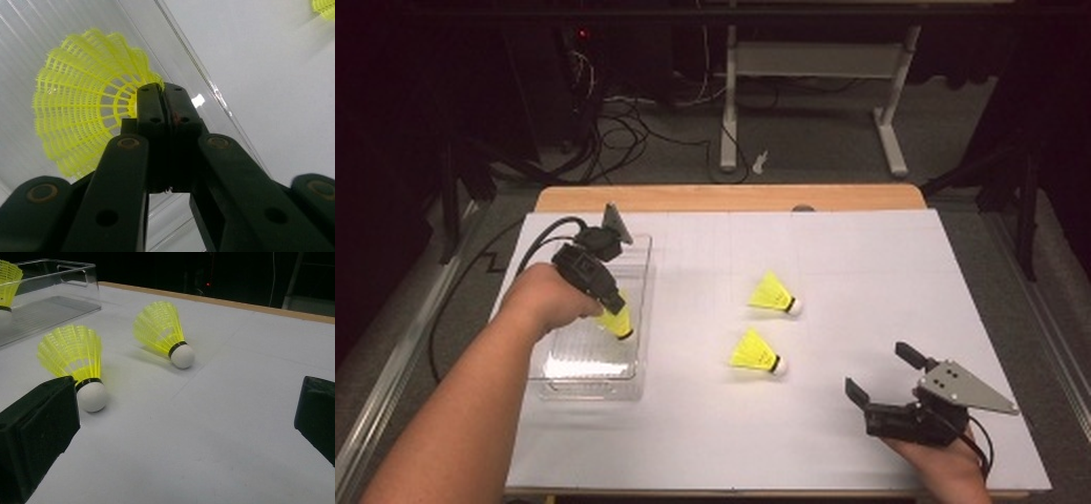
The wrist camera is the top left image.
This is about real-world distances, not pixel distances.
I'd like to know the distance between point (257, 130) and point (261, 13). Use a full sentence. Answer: Measured point to point, point (257, 130) and point (261, 13) are 0.097 m apart.
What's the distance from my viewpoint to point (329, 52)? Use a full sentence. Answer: The distance between the lens and point (329, 52) is 0.231 m.
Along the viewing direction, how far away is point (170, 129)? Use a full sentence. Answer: Point (170, 129) sits 0.090 m from the camera.
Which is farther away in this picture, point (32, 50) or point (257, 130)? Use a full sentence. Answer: Comparing point (32, 50) with point (257, 130), the object at greater depth is point (257, 130).
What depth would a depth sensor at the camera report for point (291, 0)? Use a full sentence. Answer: The camera sees point (291, 0) at a depth of 0.209 m.
